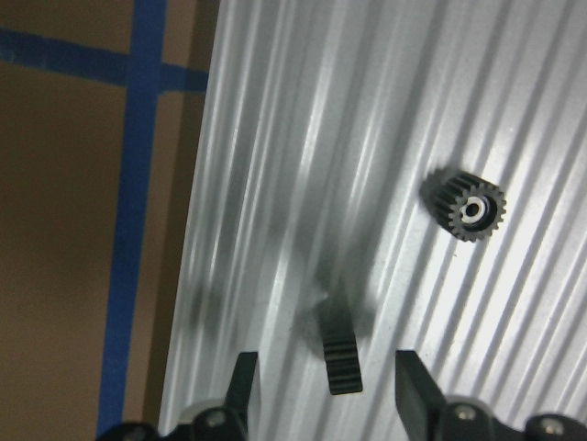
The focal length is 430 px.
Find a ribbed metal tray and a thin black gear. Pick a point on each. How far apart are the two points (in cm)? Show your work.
Ribbed metal tray: pixel (275, 139), depth: about 14.2 cm
Thin black gear: pixel (341, 348), depth: about 15.3 cm
Offset across the image: about 7.7 cm
Depth offset = 15.3 - 14.2 = 1.1 cm
Total distance = sqrt(offset across the image^2 + depth offset^2) = sqrt(7.7^2 + 1.1^2) = 7.8 cm
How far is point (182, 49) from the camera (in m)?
0.134
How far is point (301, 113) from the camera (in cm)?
14.0
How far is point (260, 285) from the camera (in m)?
0.158
